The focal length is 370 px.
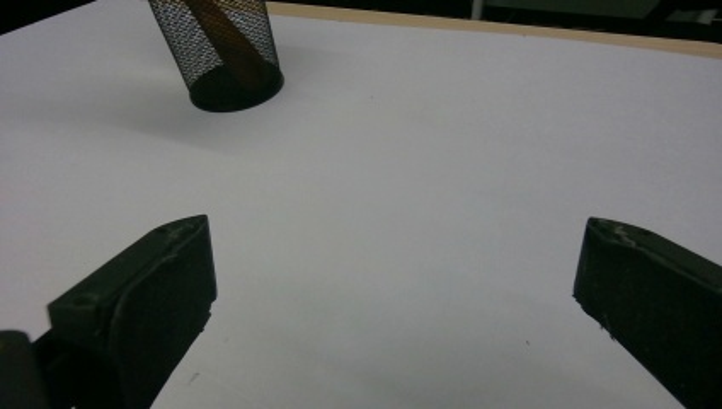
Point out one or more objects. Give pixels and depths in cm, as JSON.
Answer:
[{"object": "hairbrush", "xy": [223, 40], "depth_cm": 26.5}]

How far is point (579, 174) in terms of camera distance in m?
0.223

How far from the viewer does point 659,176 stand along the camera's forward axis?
0.717 feet

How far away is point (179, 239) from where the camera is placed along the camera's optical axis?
0.072 meters

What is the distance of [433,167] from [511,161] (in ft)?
0.166

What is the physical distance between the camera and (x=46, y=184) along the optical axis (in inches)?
9.78

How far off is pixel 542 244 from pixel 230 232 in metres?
0.167

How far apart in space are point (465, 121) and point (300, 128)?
0.122 metres

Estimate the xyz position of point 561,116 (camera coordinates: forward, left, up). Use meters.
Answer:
(0.267, -0.146, 0.063)

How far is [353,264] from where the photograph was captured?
0.188 metres

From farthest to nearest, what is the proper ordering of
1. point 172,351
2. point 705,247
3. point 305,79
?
point 305,79 > point 705,247 > point 172,351

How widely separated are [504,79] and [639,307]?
0.278 metres

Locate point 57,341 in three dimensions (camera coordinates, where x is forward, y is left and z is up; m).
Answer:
(0.053, 0.043, -0.020)

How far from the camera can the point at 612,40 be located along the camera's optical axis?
0.371 m

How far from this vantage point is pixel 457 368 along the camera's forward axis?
0.486 ft

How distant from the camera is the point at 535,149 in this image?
24.3 centimetres

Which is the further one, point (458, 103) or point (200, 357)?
point (458, 103)

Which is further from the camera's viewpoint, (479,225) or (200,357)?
(479,225)
